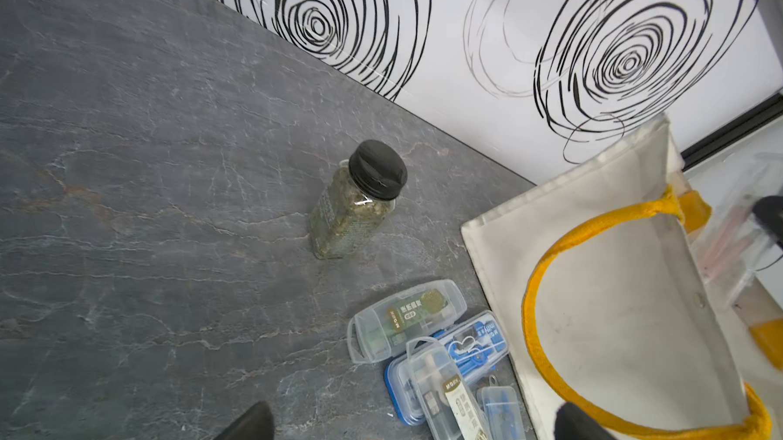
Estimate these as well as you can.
Prompt: How far should I advance the hand so its fingertips are level with the yellow handle at column 748, row 434 (mm)? A rough figure will do.
Response: About 57 millimeters.

Prompt: sideways move needed to align with the yellow handle at column 748, row 434 (mm)? A rough figure will do.
Response: Right by 219 millimeters.

